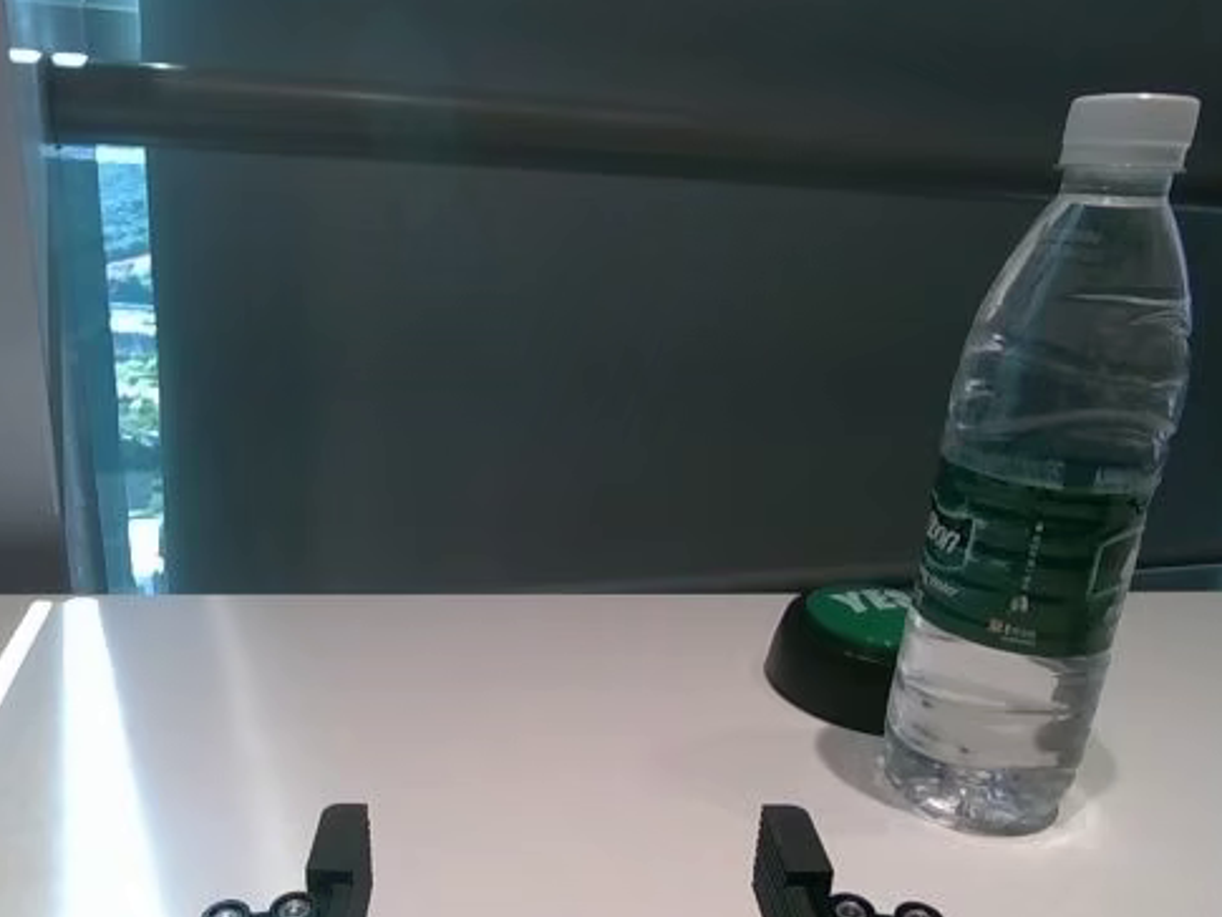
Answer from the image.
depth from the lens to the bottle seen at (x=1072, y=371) Approximately 27.0cm
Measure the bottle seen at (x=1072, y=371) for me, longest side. Approximately 21.8cm
